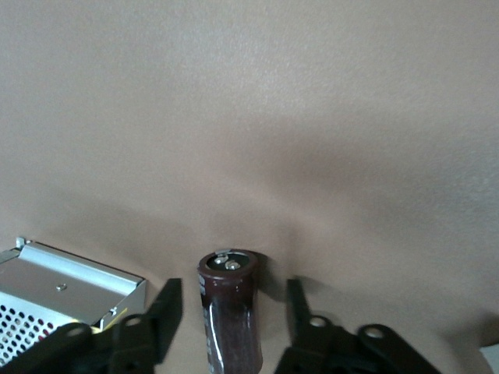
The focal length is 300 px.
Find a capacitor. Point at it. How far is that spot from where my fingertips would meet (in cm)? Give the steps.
Where the fingertips would meet: pixel (233, 304), depth ≈ 16.4 cm
Capacitor: pixel (229, 312), depth ≈ 13.6 cm
Forward = object depth - fingertip depth = 13.6 - 16.4 = -2.8 cm
Right of the fingertips ≈ 0.0 cm
Down from the fingertips ≈ -0.7 cm
Distance = sqrt(forward^2 + right^2 + down^2) = sqrt((-2.8)^2 + 0.0^2 + (-0.7)^2) = 2.9 cm
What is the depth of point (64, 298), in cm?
16.0
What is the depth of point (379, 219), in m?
0.140
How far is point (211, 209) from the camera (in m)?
0.159
